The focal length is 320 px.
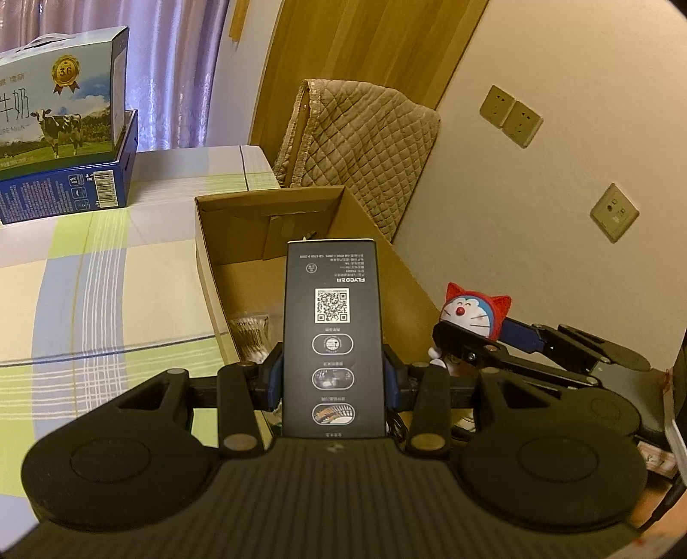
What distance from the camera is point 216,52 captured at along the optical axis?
1071mm

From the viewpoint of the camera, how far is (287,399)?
0.391ft

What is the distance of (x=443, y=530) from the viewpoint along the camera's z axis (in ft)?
0.120

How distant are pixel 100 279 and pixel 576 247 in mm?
869

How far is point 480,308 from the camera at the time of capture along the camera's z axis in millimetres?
193

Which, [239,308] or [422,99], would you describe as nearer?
[239,308]

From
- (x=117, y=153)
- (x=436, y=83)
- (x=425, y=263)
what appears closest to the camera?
(x=117, y=153)

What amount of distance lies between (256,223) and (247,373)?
1.120ft

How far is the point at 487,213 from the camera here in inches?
29.13

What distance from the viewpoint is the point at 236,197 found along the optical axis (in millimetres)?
371

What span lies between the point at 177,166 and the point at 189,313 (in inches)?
13.79

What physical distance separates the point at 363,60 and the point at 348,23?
104mm

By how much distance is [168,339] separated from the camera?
361 mm

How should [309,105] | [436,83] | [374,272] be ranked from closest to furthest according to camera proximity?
[374,272]
[309,105]
[436,83]

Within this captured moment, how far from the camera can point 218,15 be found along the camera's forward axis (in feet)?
3.054

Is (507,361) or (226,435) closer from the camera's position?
(226,435)

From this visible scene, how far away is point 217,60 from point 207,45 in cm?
9.5

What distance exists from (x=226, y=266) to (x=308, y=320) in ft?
1.162

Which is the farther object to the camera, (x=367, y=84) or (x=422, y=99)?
(x=422, y=99)

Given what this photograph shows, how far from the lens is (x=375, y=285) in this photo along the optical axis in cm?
14.2

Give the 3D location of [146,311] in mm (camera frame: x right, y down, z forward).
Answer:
(-249, 51, 372)

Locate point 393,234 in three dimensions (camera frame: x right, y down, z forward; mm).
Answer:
(191, -126, 1037)

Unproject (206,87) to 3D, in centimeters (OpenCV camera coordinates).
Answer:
(-57.4, -83.1, 118.0)
